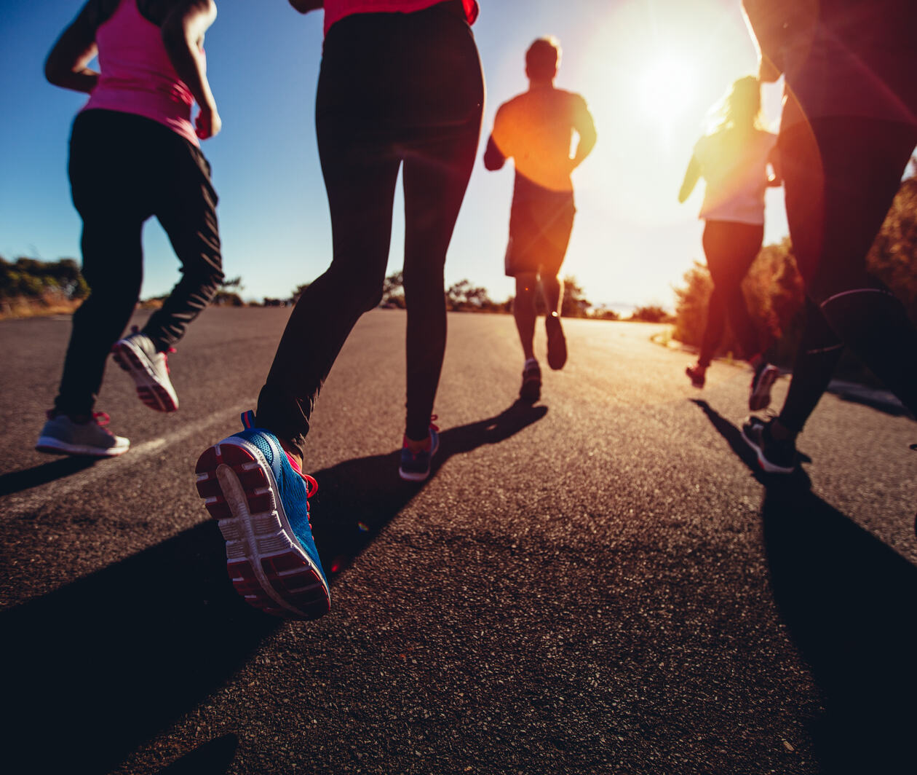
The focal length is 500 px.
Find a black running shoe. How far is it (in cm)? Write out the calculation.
Pixel: (769, 447)
Edge pixels: (746, 421), (792, 471)
Apparent span = sqrt((792 - 746)^2 + (471 - 421)^2) = 68 px
True span: about 20.5 cm
Distance from the camera = focal length * true span / apparent span = 500 * 20.5 / 68 = 150.7 cm
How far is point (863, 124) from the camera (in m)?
1.15
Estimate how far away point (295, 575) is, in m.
0.74
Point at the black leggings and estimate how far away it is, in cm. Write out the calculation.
Pixel: (112, 237)
Edge pixels: (87, 413), (153, 122)
Apparent span = sqrt((153 - 87)^2 + (413 - 122)^2) = 298 px
True span: about 81.4 cm
Distance from the camera = focal length * true span / apparent span = 500 * 81.4 / 298 = 136.6 cm
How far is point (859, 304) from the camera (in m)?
1.15
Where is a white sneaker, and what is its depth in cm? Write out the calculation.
Pixel: (81, 437)
Edge pixels: (41, 433), (129, 442)
Apparent span = sqrt((129 - 41)^2 + (442 - 433)^2) = 88 px
True span: about 24.0 cm
Distance from the camera = focal length * true span / apparent span = 500 * 24.0 / 88 = 136.4 cm
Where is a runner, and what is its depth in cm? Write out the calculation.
Pixel: (539, 197)
Edge pixels: (536, 398), (545, 38)
Apparent span = sqrt((545 - 536)^2 + (398 - 38)^2) = 360 px
True span: about 161.9 cm
Distance from the camera = focal length * true span / apparent span = 500 * 161.9 / 360 = 224.9 cm
